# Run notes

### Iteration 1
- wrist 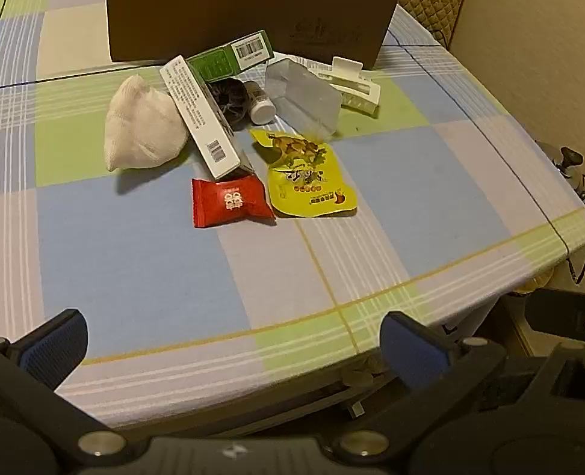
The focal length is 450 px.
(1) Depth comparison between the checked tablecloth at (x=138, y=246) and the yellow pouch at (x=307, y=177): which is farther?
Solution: the yellow pouch
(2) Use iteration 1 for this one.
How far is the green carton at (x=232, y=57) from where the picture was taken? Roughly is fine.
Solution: 39cm

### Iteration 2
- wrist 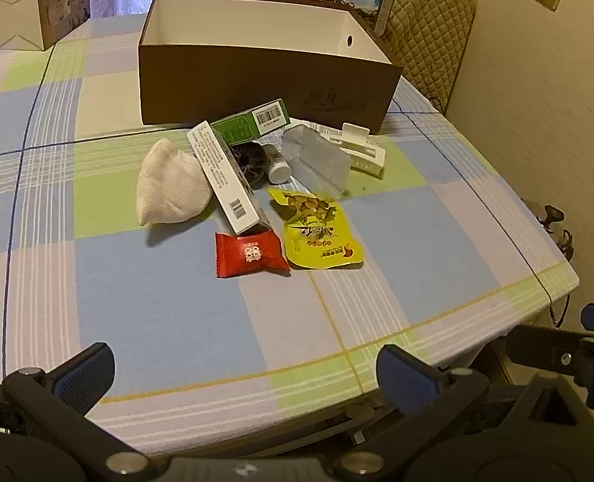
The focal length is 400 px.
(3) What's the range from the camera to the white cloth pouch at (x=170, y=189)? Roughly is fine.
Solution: 37cm
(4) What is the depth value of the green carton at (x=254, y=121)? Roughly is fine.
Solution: 40cm
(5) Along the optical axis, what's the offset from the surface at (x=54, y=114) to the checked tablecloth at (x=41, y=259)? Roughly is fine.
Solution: -14cm
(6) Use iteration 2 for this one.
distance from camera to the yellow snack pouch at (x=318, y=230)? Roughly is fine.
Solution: 41cm
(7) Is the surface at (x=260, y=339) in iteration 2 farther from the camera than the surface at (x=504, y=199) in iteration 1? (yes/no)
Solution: no

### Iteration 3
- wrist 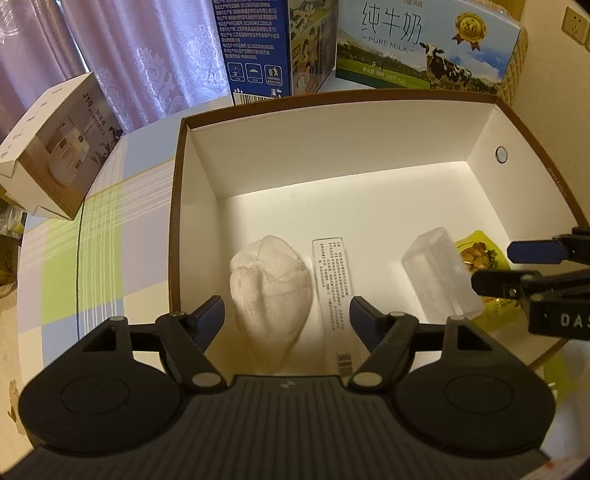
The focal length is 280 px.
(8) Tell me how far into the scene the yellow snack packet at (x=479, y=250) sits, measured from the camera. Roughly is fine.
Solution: 25cm
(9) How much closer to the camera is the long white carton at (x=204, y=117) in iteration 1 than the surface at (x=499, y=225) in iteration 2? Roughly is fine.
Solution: 13cm
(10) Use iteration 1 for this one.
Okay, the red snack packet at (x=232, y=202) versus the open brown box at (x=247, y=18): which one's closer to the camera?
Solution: the red snack packet
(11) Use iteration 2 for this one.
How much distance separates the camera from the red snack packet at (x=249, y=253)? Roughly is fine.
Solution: 37cm
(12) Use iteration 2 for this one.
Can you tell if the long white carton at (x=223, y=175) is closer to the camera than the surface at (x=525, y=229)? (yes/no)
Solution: yes
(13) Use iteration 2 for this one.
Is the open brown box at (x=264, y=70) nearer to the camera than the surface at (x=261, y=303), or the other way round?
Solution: the surface at (x=261, y=303)
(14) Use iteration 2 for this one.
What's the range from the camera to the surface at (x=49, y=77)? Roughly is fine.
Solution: 53cm
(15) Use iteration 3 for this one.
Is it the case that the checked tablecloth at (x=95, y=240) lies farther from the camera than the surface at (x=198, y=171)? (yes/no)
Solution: yes
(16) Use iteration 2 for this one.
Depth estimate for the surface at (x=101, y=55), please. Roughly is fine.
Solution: 60cm
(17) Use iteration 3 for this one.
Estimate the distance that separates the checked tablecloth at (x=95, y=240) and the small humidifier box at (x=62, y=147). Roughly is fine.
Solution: 14cm
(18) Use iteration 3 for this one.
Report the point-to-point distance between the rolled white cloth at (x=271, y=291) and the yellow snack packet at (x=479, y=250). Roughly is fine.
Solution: 23cm
